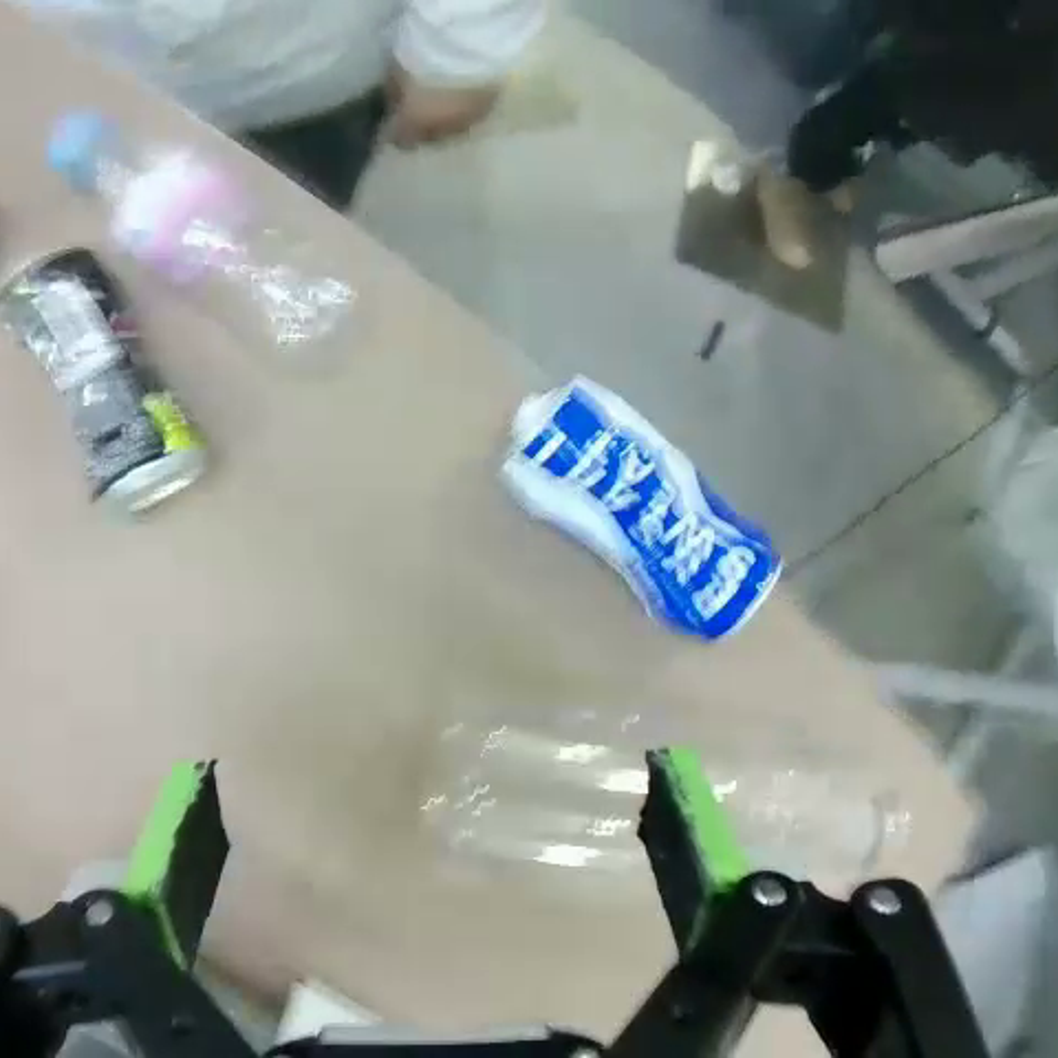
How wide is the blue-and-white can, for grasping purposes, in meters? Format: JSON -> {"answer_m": 0.057}
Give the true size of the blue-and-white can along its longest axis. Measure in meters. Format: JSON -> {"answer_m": 0.133}
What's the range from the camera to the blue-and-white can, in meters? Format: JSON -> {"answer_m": 0.320}
